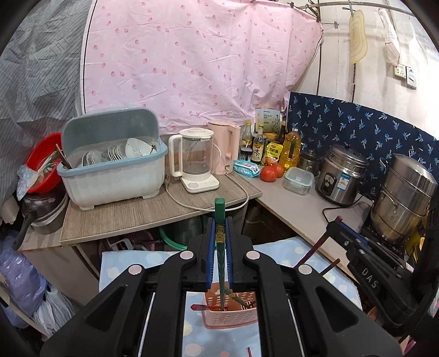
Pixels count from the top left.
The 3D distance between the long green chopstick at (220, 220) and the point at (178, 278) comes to 0.061 m.
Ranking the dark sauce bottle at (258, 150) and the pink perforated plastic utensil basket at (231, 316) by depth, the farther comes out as the dark sauce bottle.
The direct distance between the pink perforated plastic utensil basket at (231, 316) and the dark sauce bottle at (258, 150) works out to 0.908 m.
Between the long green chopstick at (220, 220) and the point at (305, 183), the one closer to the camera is the long green chopstick at (220, 220).
